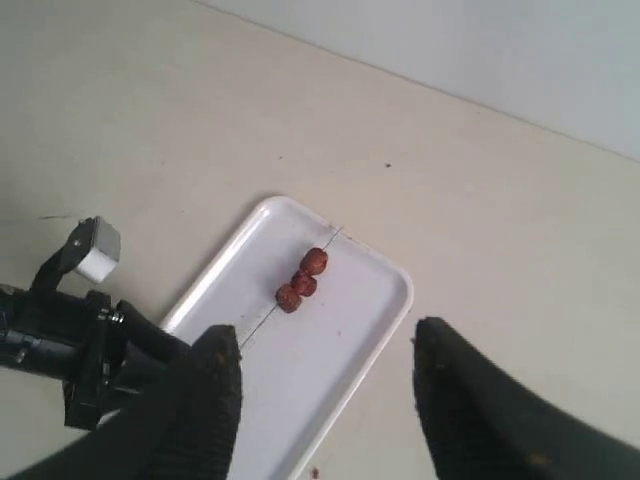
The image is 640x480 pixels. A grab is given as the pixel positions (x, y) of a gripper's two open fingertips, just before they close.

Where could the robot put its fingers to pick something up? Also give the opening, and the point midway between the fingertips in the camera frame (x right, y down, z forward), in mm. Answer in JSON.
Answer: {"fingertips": [[288, 271], [326, 295]], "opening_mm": 48, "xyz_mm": [-11, 63, 494]}

